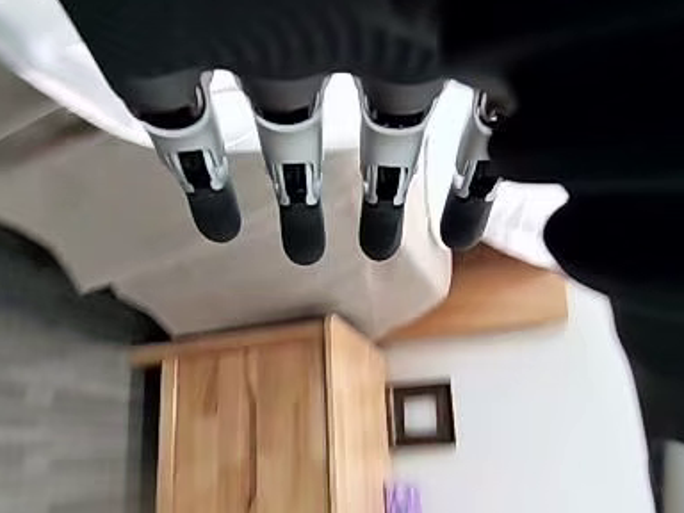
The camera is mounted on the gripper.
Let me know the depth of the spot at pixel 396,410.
112.0 cm
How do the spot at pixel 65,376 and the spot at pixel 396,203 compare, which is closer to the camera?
The spot at pixel 396,203
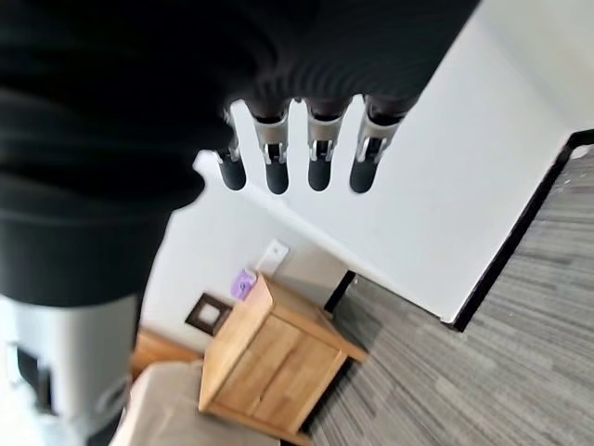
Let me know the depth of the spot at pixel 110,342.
7.0 cm
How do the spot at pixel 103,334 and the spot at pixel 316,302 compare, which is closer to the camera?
The spot at pixel 103,334
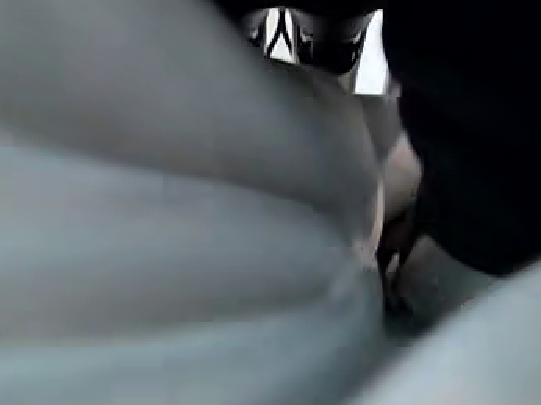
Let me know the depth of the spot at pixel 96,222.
6.9 cm
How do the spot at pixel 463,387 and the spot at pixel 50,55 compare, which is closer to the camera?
The spot at pixel 463,387
